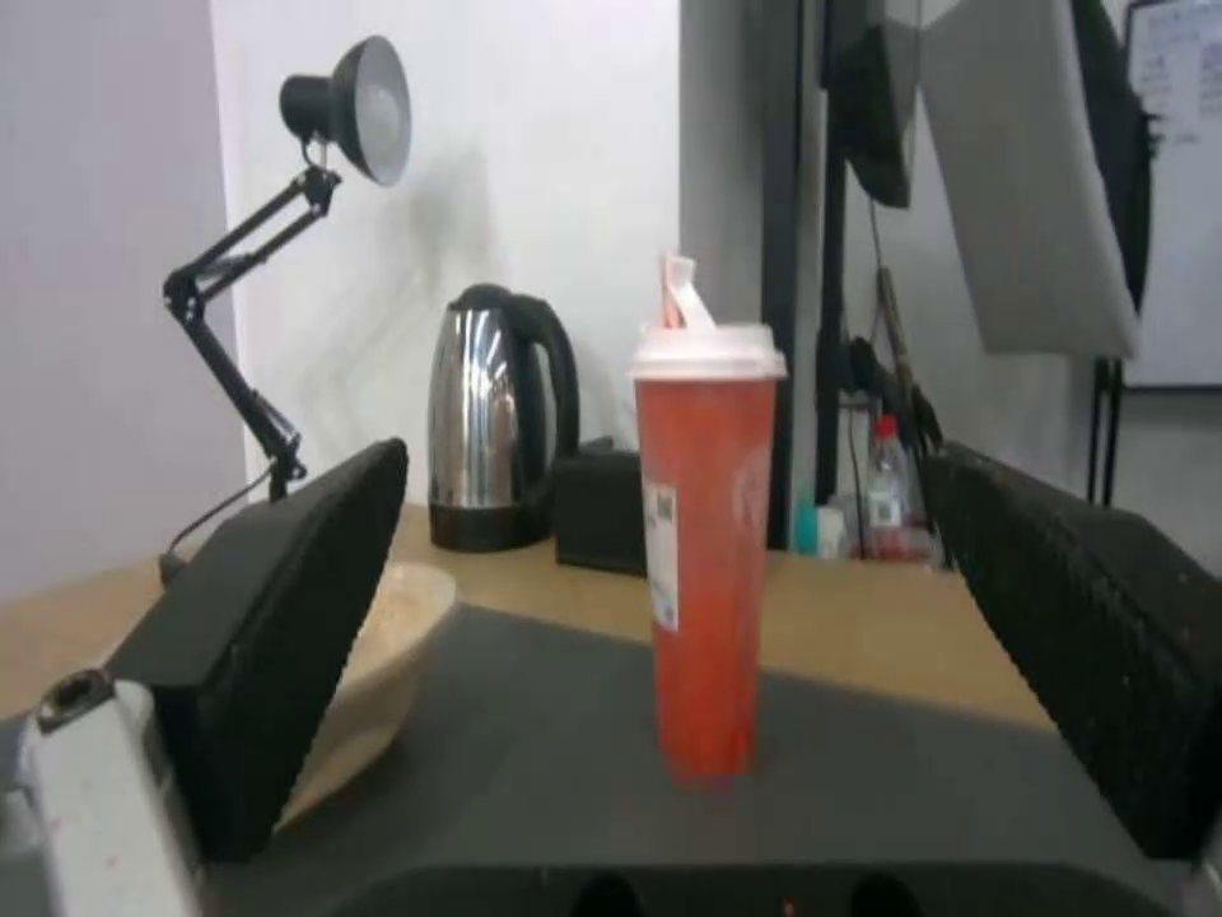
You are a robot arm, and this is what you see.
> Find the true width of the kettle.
18.2cm
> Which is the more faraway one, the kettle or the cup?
The kettle
